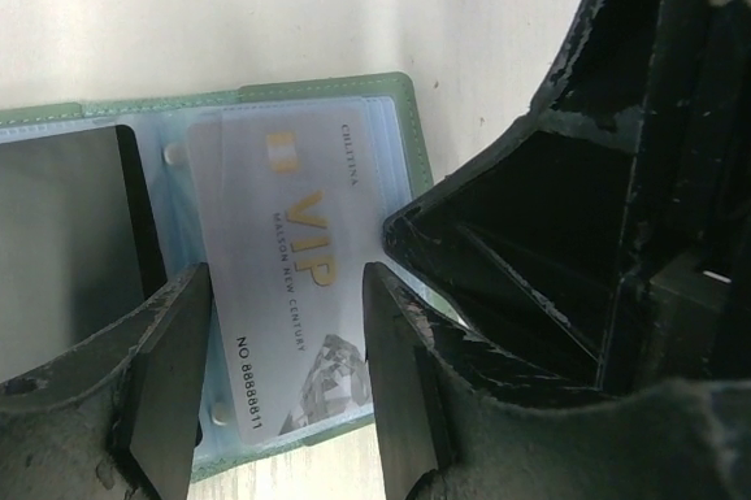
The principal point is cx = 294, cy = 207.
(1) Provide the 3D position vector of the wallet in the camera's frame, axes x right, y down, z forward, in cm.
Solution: -6.8, 0.3, 13.6
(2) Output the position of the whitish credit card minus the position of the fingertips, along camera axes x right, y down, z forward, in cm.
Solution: -0.1, -2.8, 0.6
